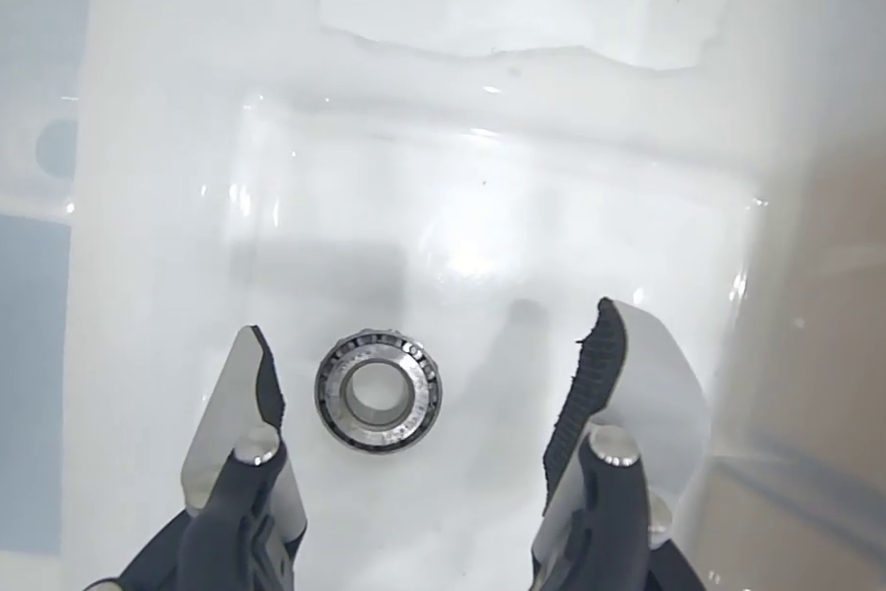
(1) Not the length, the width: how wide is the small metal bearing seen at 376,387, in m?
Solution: 0.036 m or so.
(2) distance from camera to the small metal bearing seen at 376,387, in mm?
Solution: I'd say 139 mm.
